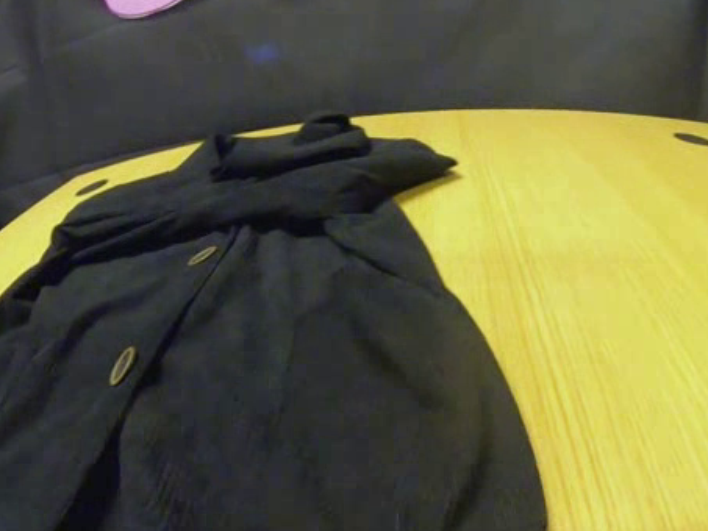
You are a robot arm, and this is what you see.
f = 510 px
Between point (264, 274) and point (585, 359), which is at greater depth? It's point (264, 274).
How far away from the viewer does point (169, 108) sit? I'd estimate 39.0 inches.
Give the depth of point (436, 138) relative to the camera. 25.7 inches, roughly.
